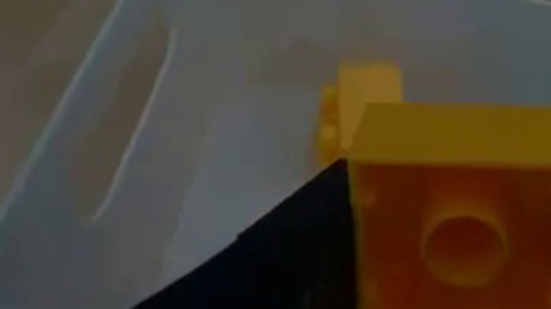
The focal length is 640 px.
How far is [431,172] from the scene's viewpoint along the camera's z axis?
82 millimetres

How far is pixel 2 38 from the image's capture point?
0.24m

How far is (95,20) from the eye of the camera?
243mm

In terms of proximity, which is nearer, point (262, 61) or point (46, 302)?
point (46, 302)

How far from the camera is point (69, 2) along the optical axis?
249mm

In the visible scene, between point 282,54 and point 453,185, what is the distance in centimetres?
12.8

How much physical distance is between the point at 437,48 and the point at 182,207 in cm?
8.9

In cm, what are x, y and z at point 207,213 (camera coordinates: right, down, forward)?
(-1.9, 1.7, 19.7)

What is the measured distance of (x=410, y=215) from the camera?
0.281ft

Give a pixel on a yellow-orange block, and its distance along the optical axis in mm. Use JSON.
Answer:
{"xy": [467, 241], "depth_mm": 86}

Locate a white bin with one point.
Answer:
(170, 121)

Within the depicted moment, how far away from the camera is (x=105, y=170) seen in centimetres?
20.5

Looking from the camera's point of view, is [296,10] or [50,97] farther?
[50,97]

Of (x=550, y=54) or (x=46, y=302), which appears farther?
(x=550, y=54)

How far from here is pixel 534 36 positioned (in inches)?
7.02

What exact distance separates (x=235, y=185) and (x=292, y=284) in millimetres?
134

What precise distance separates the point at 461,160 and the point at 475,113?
0.02m

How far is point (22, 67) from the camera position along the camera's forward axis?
0.23 meters

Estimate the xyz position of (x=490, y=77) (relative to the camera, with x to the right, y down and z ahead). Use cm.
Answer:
(6.8, -2.4, 19.2)
